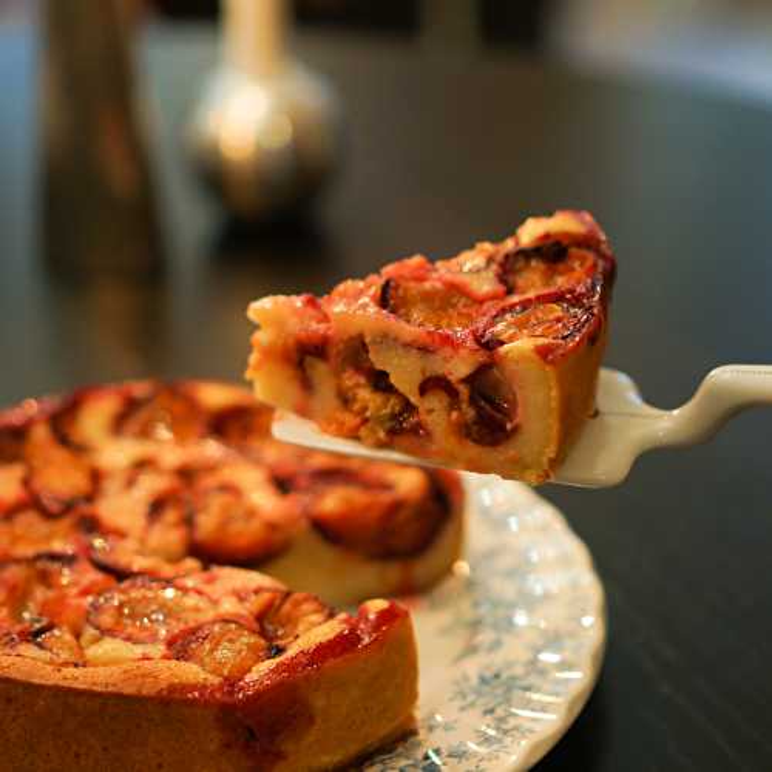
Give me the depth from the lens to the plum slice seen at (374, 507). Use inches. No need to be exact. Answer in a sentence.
In camera coordinates, the plum slice seen at (374, 507) has a depth of 23 in.
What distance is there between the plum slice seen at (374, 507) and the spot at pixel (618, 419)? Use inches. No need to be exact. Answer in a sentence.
The distance separating the plum slice seen at (374, 507) and the spot at pixel (618, 419) is roughly 4 in.
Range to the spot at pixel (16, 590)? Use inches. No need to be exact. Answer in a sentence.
The distance between the lens and the spot at pixel (16, 590) is 21 in.
